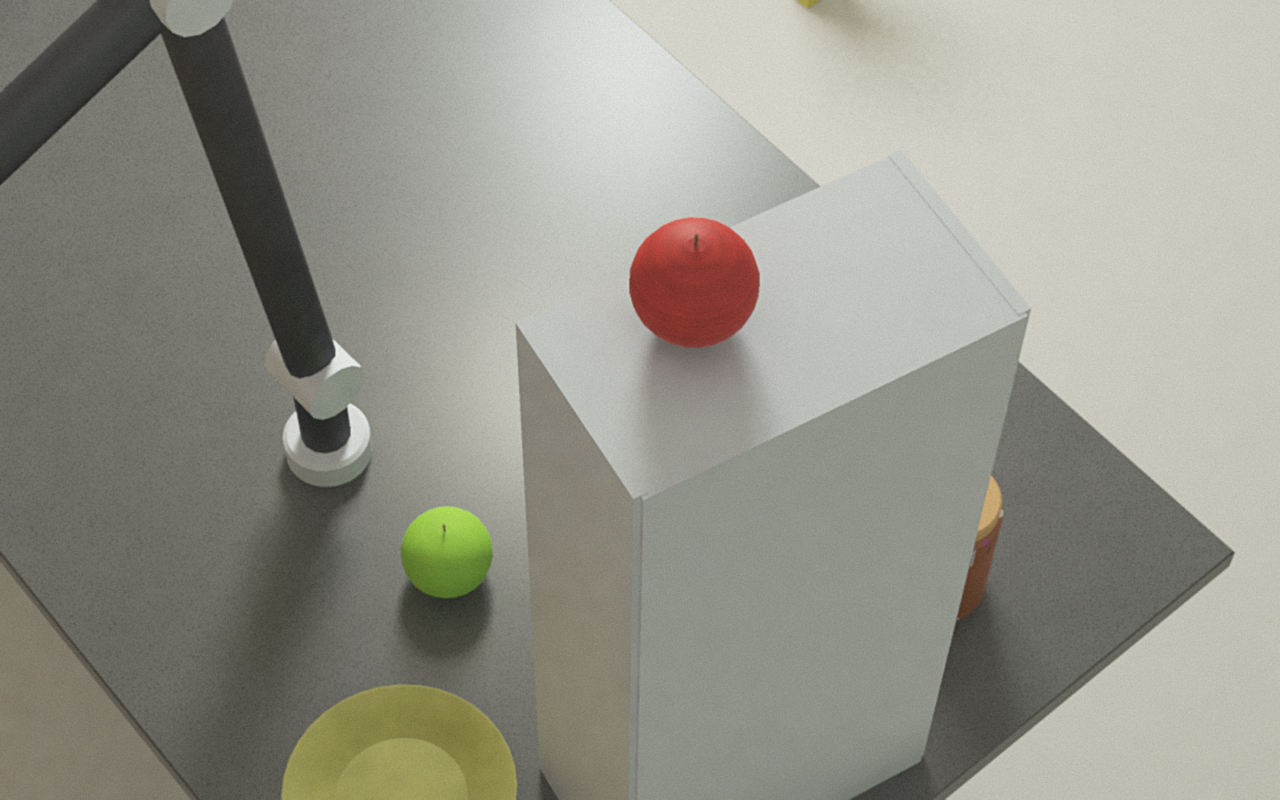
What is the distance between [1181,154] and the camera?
3670 mm

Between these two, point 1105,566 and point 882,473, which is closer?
point 882,473

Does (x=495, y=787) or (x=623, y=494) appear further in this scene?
(x=495, y=787)

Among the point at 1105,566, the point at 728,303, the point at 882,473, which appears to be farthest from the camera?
the point at 1105,566

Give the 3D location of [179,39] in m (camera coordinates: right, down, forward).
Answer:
(-0.331, -0.259, 1.733)

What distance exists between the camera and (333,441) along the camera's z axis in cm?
223.2

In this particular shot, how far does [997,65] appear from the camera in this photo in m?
3.769

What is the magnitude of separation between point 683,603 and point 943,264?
0.286 m

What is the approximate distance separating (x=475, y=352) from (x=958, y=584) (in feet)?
2.205

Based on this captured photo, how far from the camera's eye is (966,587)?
2137 mm

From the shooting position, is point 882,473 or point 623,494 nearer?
point 623,494

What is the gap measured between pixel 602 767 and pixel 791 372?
471 millimetres

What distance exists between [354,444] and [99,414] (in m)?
0.259

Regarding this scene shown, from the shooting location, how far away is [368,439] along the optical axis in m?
2.258

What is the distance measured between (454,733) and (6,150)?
0.685 metres

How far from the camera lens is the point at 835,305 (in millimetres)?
1572

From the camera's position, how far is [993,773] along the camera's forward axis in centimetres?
308.4

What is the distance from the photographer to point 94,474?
89.37 inches

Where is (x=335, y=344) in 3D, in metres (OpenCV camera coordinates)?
(-0.273, -0.050, 2.167)

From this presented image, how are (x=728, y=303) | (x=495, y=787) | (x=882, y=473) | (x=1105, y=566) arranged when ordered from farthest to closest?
(x=1105, y=566), (x=495, y=787), (x=882, y=473), (x=728, y=303)

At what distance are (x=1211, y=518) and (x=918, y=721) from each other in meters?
1.388

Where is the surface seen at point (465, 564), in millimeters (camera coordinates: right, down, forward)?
(-155, 146, 2146)

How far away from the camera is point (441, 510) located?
2.169 m
